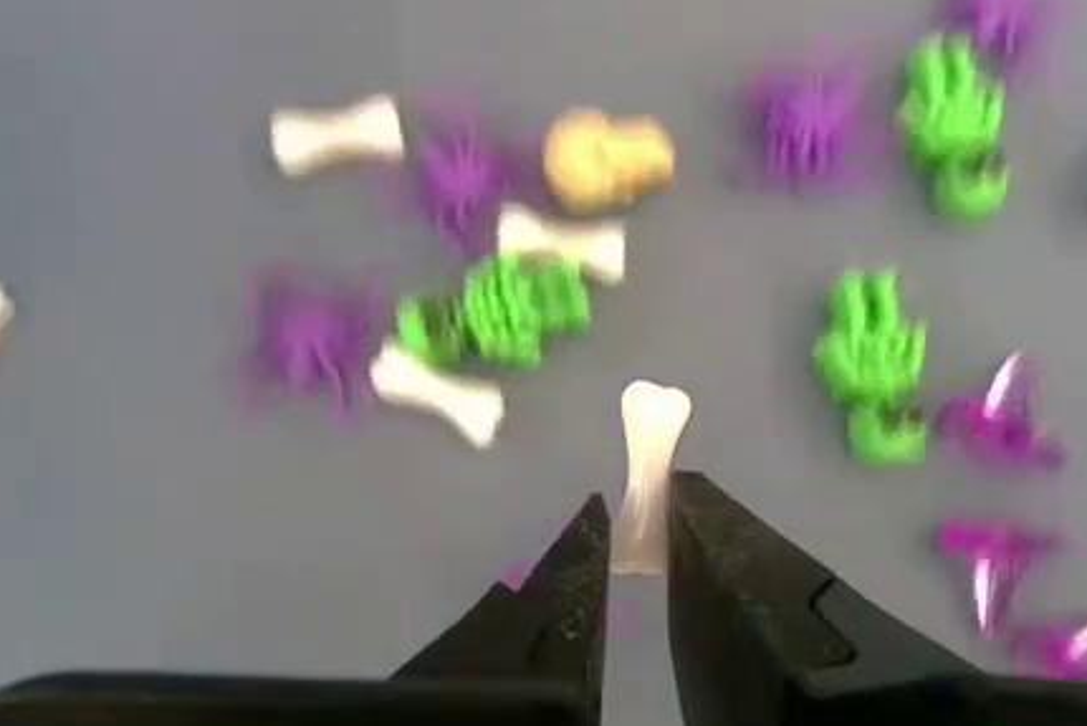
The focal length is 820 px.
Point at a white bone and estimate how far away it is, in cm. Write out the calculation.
Pixel: (653, 459)
Opposite edges: (628, 575), (659, 386)
Apparent size = sqrt((659 - 628)^2 + (575 - 386)^2) = 192 px
Real size: about 2.4 cm
Distance = focal length * real size / apparent size = 820 * 2.4 / 192 = 10.2 cm
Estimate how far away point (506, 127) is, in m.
0.16
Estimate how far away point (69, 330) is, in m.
0.15
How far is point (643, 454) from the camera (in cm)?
10.3
